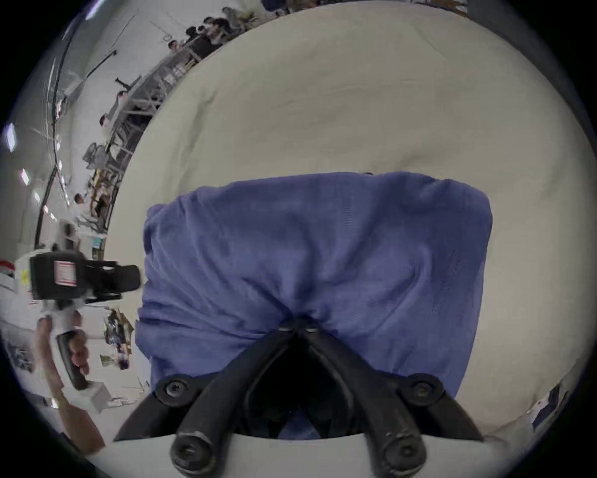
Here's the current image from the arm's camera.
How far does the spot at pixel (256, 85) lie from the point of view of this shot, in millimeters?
The spot at pixel (256, 85) sits about 195 millimeters away.

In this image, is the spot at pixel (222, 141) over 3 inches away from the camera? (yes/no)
yes

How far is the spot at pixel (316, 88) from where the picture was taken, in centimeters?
Estimated at 14.5 centimeters.

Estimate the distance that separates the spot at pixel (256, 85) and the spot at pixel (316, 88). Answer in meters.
~0.119 meters

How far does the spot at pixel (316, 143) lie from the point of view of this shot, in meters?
It's about 0.135 meters away.

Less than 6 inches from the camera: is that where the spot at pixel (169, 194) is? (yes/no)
no

